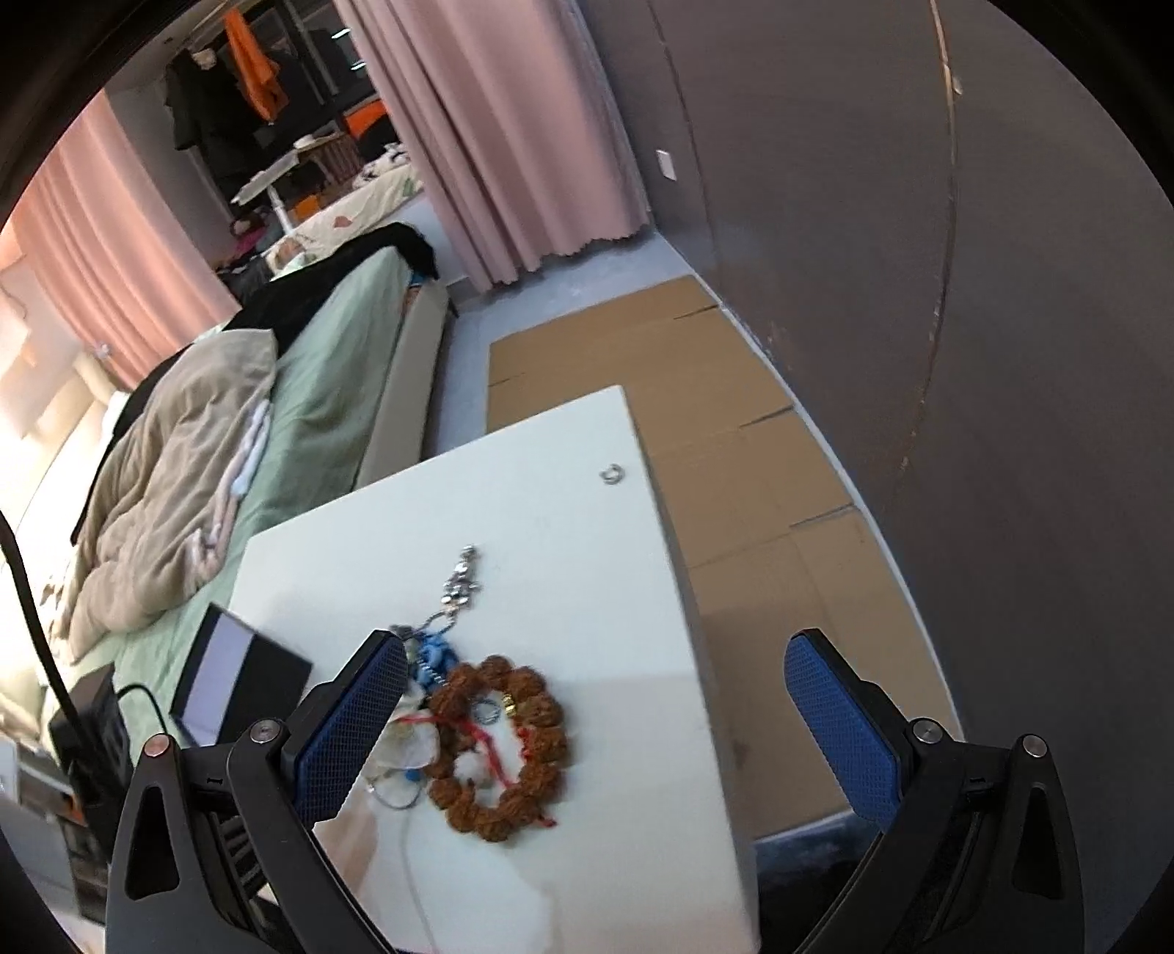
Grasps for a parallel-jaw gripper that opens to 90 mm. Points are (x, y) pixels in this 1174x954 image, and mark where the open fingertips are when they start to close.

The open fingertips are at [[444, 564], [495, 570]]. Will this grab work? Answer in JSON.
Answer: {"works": true}

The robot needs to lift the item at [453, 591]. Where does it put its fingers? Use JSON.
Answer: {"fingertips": [[445, 575], [485, 573]]}

